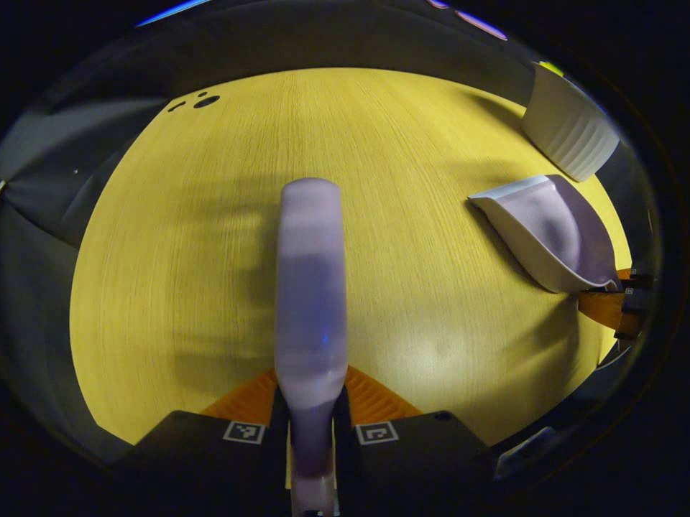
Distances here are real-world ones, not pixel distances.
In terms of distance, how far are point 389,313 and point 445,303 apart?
44mm

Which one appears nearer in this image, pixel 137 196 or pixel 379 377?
pixel 379 377

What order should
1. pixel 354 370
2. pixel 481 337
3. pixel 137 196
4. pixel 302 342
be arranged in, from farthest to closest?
pixel 137 196 → pixel 481 337 → pixel 354 370 → pixel 302 342

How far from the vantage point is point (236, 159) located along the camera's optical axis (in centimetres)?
19.8

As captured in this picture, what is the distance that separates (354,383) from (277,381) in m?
0.04

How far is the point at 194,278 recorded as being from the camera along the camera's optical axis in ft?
0.49

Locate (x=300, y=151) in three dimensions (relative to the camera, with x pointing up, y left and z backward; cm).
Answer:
(12.3, 4.1, -20.5)

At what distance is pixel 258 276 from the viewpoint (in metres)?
0.16

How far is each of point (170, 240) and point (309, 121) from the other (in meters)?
0.21

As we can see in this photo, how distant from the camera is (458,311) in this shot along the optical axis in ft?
0.51

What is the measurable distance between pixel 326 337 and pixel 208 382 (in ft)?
0.36

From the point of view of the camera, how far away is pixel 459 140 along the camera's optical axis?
0.767 feet

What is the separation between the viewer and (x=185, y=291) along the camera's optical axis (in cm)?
14.6

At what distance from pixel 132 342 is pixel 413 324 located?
0.769ft

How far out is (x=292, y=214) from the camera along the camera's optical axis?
0.401 feet

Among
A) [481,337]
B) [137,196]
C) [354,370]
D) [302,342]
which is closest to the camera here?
[302,342]

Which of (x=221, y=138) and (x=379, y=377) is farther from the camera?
(x=221, y=138)

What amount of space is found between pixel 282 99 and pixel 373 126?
15.0 cm

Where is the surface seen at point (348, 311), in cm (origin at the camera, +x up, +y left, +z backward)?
(-4.1, -0.3, -15.1)

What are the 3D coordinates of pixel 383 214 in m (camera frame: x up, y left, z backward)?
(0.040, -0.032, -0.181)

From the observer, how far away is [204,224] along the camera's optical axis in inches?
6.65

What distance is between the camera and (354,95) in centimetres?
26.0

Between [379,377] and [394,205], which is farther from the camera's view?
[394,205]
